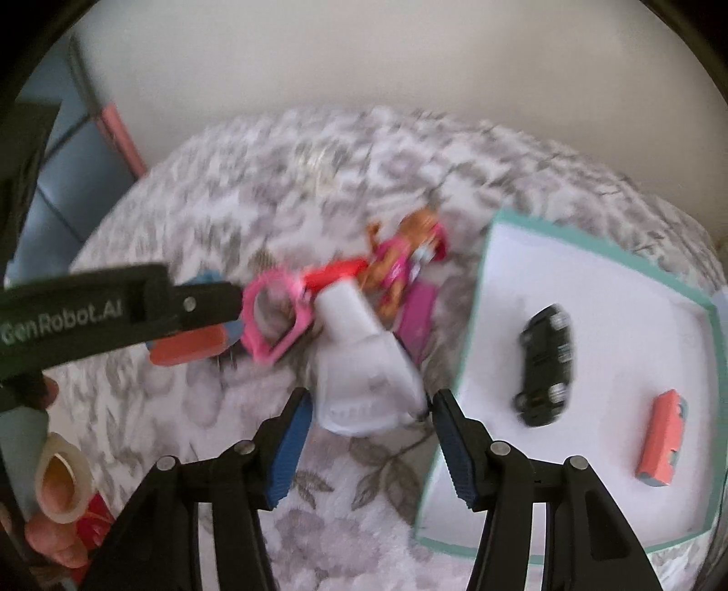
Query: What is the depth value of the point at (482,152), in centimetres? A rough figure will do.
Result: The point at (482,152) sits about 28 cm away.
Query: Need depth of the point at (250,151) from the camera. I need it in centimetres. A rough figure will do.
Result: Its depth is about 38 cm.
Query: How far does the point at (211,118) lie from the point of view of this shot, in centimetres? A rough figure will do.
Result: That's 57 cm.
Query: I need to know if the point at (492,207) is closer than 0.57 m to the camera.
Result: Yes
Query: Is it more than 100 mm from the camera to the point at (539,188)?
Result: Yes
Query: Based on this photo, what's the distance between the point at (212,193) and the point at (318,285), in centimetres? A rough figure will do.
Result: That's roughly 29 cm.
